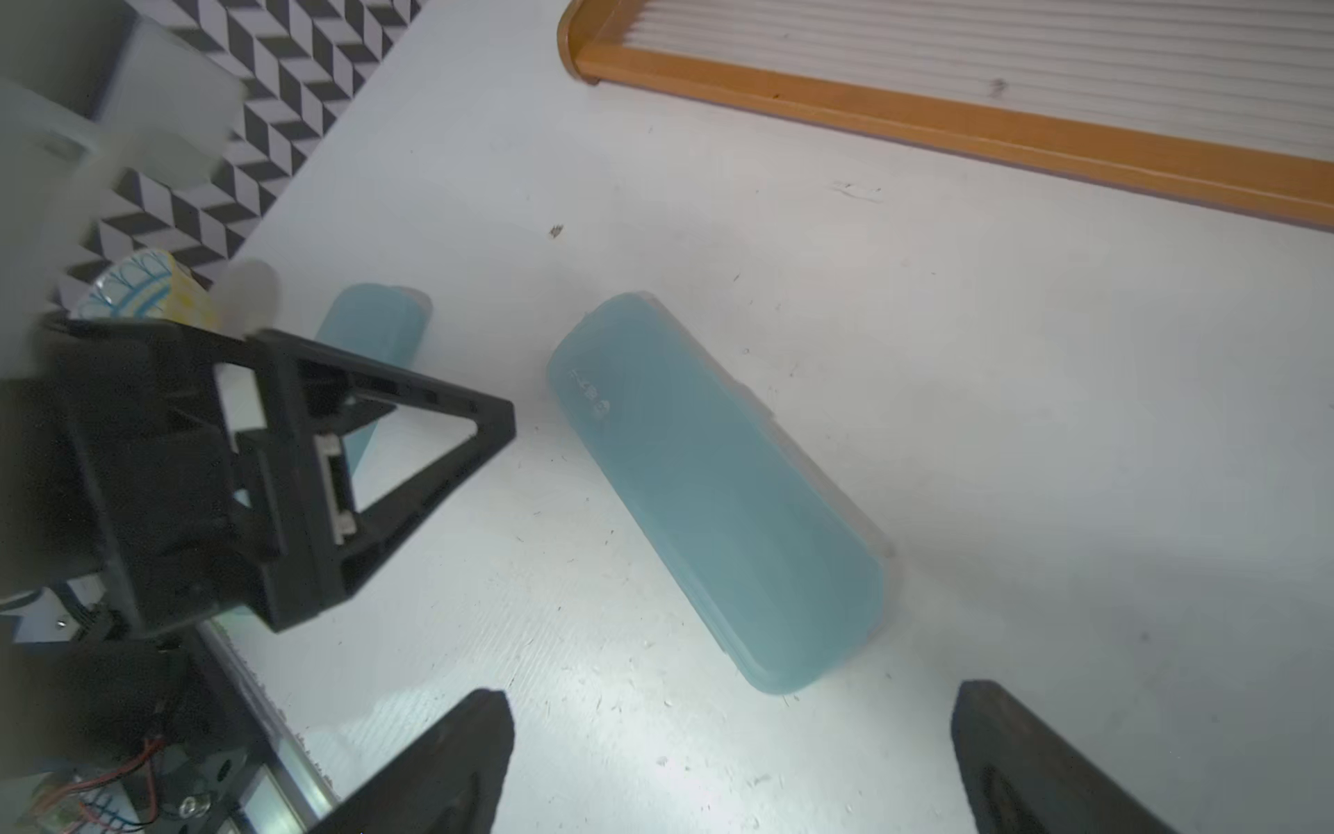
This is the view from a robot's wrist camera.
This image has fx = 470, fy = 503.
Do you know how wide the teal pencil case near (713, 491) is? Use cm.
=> 8.5 centimetres.
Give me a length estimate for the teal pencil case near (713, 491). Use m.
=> 0.222 metres.
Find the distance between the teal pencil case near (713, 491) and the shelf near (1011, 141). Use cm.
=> 21.0 centimetres.
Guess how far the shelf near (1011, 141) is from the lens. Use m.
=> 0.221 metres.
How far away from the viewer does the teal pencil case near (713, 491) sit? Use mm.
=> 234 millimetres.
